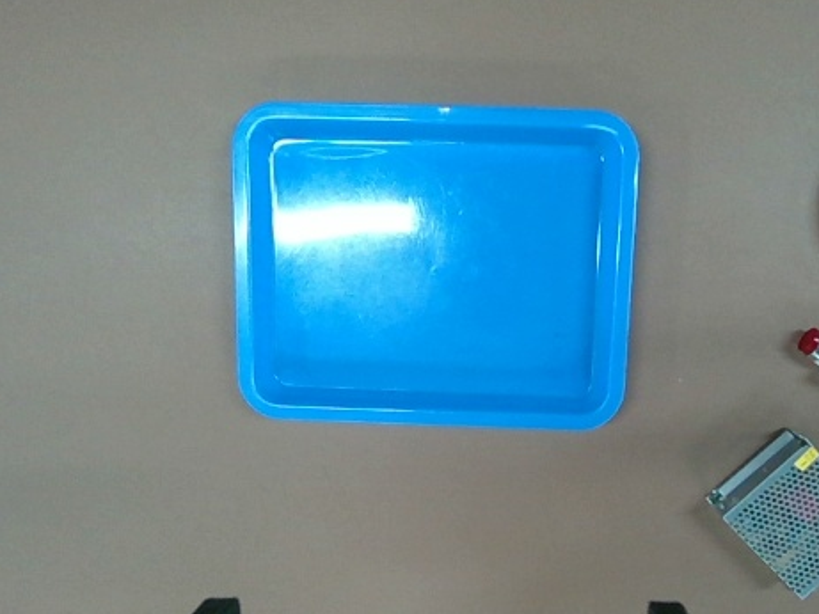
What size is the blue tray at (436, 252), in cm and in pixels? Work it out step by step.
Real span ≈ 33.4 cm
Edge pixels: (237, 260), (631, 271)
Span in pixels = sqrt((631 - 237)^2 + (271 - 260)^2) = 394 px
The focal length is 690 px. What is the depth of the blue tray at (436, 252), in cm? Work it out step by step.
Depth = focal length * real span / span in pixels = 690 * 33.4 / 394 = 58.5 cm
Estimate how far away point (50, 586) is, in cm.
65.9
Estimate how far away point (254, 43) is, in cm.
57.9
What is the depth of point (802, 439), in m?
0.601
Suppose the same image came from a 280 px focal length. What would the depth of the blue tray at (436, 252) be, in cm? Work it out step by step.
Depth = focal length * real span / span in pixels = 280 * 33.4 / 394 = 23.7 cm
